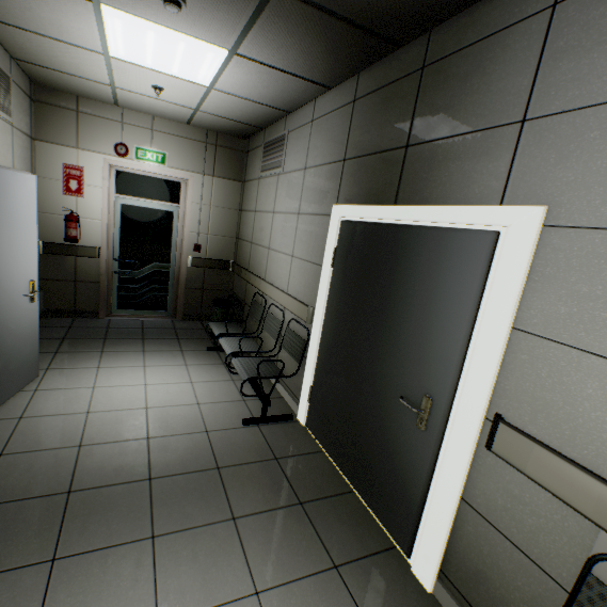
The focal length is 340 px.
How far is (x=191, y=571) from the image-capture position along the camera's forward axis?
188 centimetres

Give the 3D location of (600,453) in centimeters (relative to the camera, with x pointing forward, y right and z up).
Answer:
(136, 116, -59)

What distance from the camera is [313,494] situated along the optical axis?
8.50 feet

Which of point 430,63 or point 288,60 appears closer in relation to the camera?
point 430,63

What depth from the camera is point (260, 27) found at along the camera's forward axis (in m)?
2.46

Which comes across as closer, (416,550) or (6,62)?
(416,550)

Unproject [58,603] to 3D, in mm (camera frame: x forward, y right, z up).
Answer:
(1617, -1197, -1460)

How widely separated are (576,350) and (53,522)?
293cm

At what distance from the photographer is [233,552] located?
2029 mm

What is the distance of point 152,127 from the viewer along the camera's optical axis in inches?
208

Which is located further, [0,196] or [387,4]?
[0,196]

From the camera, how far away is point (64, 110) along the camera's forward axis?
4.78 m

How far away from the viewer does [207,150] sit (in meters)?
5.72

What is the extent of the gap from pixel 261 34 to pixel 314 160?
4.12ft

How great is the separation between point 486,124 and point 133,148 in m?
5.15

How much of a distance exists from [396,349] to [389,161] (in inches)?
54.2

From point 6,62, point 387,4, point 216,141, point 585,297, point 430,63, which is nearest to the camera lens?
point 585,297

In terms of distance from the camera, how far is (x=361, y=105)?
2.91 meters

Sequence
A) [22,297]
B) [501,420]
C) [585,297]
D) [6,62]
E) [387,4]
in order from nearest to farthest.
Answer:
[585,297] → [501,420] → [387,4] → [22,297] → [6,62]

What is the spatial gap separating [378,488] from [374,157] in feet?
8.13

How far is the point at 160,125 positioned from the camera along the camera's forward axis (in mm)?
5333

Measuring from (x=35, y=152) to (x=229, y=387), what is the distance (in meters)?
4.36

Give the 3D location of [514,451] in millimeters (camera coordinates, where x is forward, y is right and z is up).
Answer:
(1605, 976, -688)
